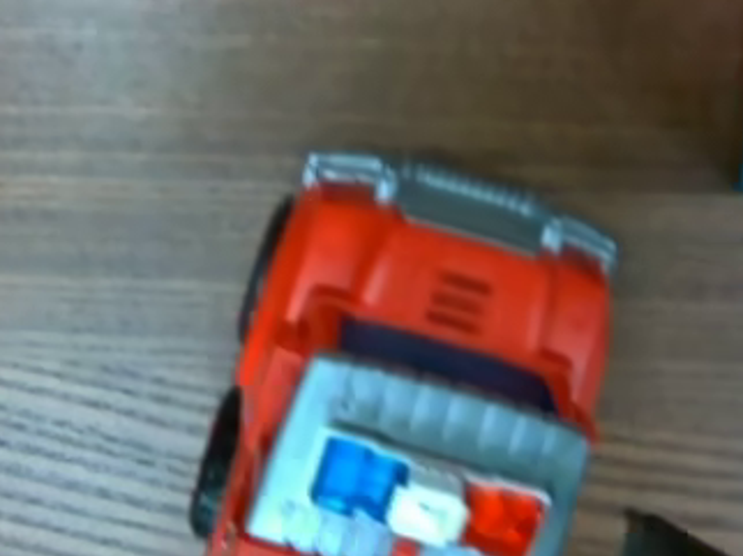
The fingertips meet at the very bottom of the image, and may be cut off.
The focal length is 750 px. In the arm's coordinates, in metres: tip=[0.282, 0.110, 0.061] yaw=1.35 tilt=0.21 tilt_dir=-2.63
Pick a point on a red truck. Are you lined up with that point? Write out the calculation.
Red truck: at (409, 423)
Going straight down, the gripper lands at: (280, 528)
Gap right in the image ~ 0.016 m
Gap up in the image ~ 0.016 m
Image right, in the arm's axes = (cos(yaw), sin(yaw)) = (cos(1.35), sin(1.35)) = (0.219, 0.976)
Image up, in the arm's axes = (-sin(yaw), cos(yaw)) = (-0.976, 0.219)
Move = gap right * image right + gap up * image up = 0.016 * (0.219, 0.976) + 0.016 * (-0.976, 0.219) = (-0.012, 0.019) m
New position = tip + move = (0.282, 0.110) + (-0.012, 0.019) = (0.270, 0.129) m
Length of the move = sqrt((-0.012)**2 + 0.019**2) = 0.022 m
Lined up (within 0.02 m)? 0.022 >= 0.02, so no
